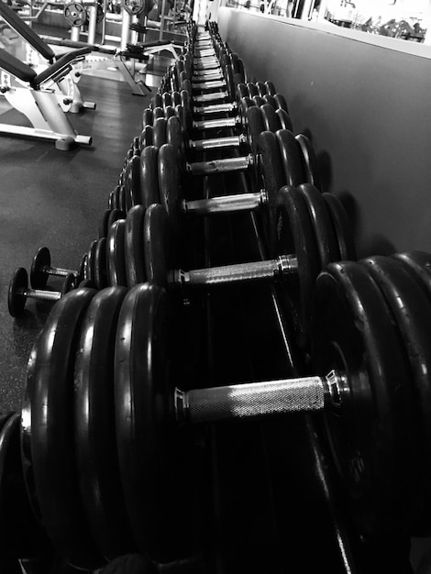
Counting whichever dimension is longest, which is bigger, the knurled grip at pixel <255, 399> or the black weight plate at pixel <59, 431>?
Answer: black weight plate
The black weight plate at pixel <59, 431> to the knurled grip at pixel <255, 399>, how far (inches)? A rough figure will do. Number only.
Answer: 8
